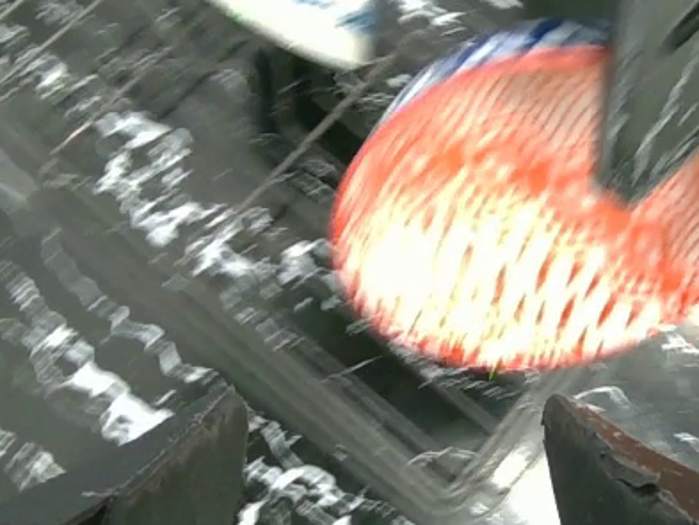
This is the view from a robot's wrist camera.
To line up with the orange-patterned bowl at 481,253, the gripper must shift right.
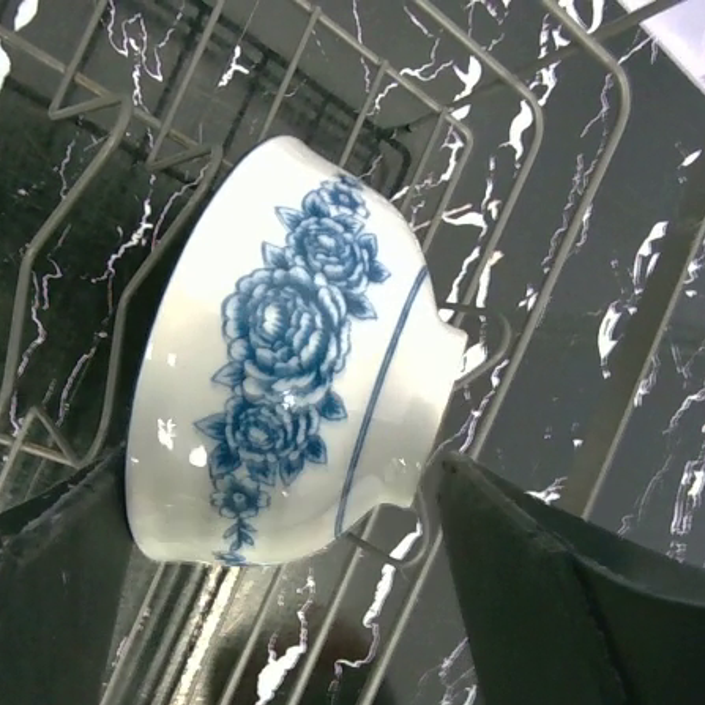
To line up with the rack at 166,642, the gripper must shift left.
